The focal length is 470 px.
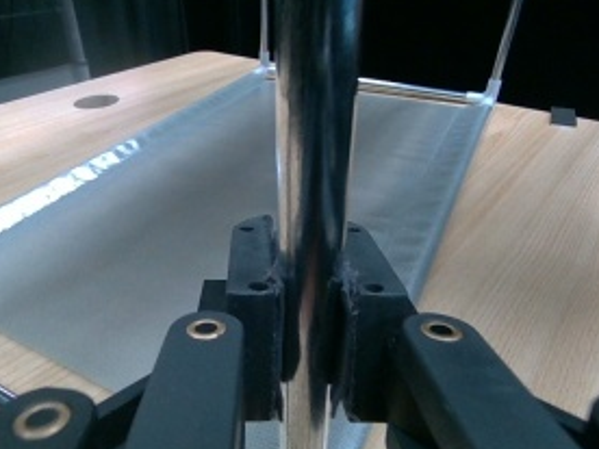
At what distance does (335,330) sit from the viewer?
0.275 feet

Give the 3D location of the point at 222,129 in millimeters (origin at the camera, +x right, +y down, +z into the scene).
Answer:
(-75, -91, 447)

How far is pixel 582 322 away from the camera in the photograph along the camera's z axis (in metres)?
0.24

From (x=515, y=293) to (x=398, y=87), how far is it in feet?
1.19

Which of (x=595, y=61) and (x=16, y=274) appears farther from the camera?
(x=595, y=61)

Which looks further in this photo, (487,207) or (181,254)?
(487,207)

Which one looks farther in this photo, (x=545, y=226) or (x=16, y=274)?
(x=545, y=226)

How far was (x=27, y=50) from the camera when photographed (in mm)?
1624

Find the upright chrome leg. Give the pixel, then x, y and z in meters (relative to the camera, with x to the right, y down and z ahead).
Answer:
[315,109], at (0.002, -0.016, 0.068)

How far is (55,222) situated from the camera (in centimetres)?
30.2

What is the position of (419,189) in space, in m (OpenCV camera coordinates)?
(0.085, -0.025, 0.350)

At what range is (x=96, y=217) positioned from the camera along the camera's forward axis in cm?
30.6

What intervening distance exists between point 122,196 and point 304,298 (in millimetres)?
285

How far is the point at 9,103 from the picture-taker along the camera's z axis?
1.687 ft

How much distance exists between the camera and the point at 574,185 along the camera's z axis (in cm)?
36.2

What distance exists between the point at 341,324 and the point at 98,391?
0.15m

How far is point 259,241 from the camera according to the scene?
98 mm

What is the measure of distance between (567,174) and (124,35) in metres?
2.10
